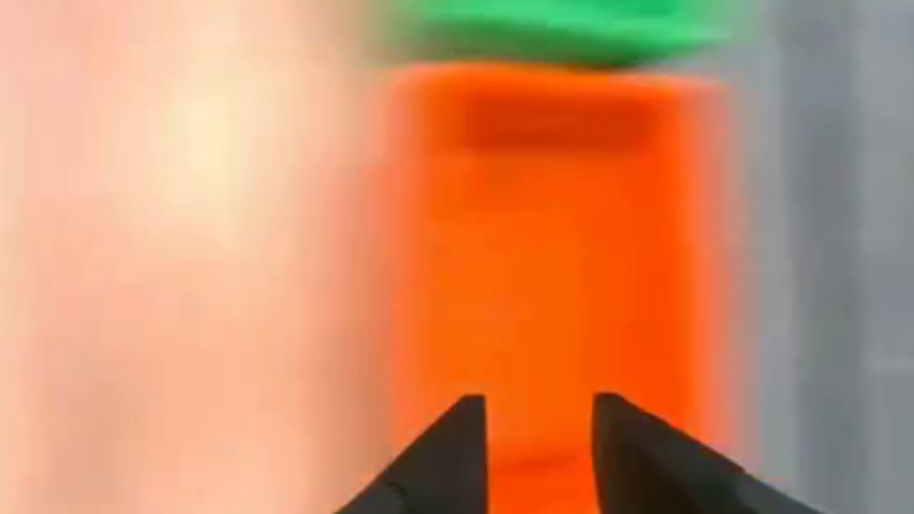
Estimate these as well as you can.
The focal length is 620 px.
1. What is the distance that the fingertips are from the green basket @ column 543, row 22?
The green basket @ column 543, row 22 is located 7.8 in from the end effector's fingertips.
